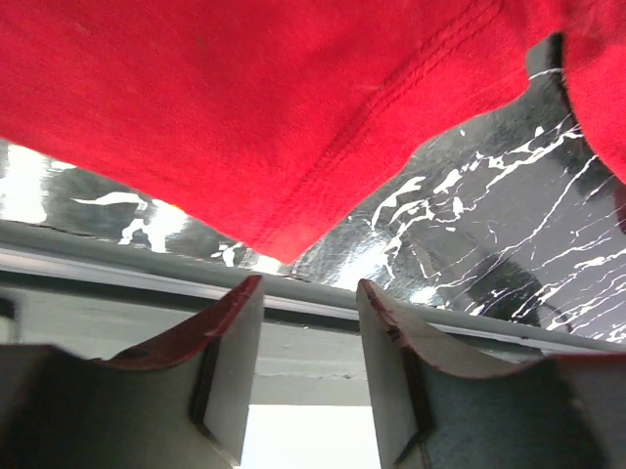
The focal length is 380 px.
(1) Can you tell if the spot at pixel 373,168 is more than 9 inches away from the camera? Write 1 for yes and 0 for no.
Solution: 0
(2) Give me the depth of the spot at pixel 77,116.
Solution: 0.121 meters.
